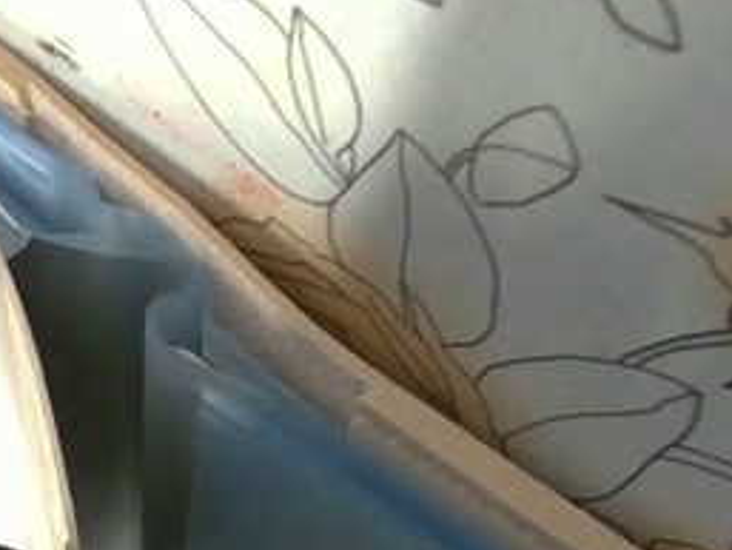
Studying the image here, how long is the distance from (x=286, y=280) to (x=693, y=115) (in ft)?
0.141

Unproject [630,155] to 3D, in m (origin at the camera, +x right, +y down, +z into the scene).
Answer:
(0.014, -0.007, 0.077)

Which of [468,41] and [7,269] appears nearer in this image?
[468,41]

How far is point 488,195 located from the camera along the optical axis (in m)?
0.086

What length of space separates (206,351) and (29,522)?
0.065 m

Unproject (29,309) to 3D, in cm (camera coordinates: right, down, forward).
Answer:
(-3.5, 0.3, 12.5)

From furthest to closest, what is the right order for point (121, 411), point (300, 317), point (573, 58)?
point (121, 411) → point (300, 317) → point (573, 58)

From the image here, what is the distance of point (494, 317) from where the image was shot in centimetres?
9.2

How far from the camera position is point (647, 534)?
0.311 feet

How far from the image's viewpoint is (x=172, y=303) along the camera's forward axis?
4.45 inches

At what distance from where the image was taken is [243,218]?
10.6cm

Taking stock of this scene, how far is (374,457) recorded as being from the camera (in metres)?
0.105

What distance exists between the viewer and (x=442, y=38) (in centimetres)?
8.1

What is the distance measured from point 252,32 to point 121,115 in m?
0.022

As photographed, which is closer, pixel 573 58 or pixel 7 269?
pixel 573 58

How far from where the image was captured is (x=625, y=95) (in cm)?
7.5

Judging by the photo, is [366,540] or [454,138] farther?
[366,540]

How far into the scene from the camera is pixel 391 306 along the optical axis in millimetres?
100

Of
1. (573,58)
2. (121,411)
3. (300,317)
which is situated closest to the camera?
(573,58)

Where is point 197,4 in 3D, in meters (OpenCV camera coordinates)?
(-0.013, -0.020, 0.094)

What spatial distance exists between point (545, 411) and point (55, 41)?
0.174 feet

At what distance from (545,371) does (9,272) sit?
0.193 feet
